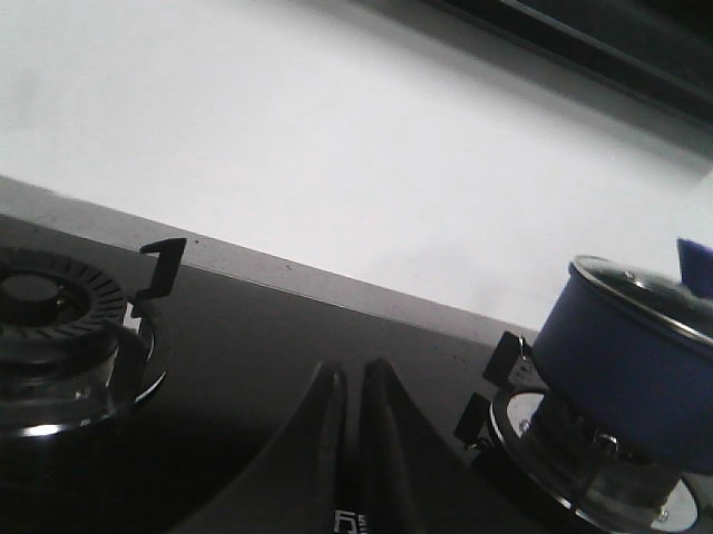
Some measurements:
(1) For alignment with the lid near <692, 312>, what lateral step should the arm take?
[A] right: 21.6 cm
[B] left: 21.6 cm
Solution: A
(2) gripper pushed 17 cm where it points... still short of the lid near <692, 312>?
[A] No
[B] Yes
Solution: B
